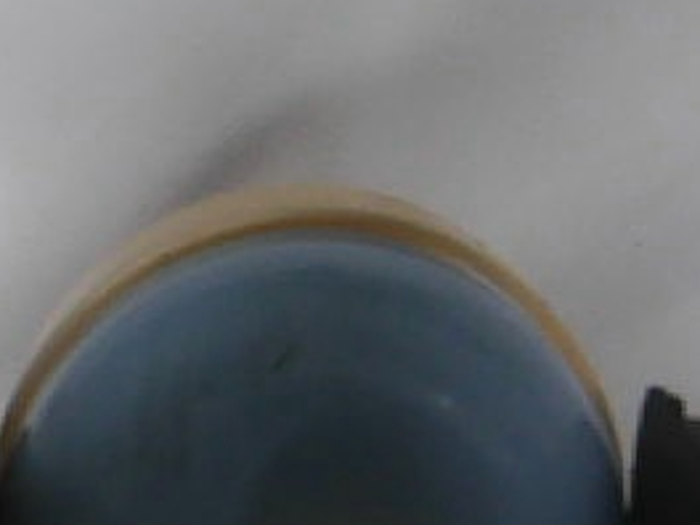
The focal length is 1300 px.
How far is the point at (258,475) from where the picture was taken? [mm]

99

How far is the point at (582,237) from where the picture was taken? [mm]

204

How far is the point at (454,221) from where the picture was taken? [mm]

201

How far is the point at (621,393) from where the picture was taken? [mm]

205

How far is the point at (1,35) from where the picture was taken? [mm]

194

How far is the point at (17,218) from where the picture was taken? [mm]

196

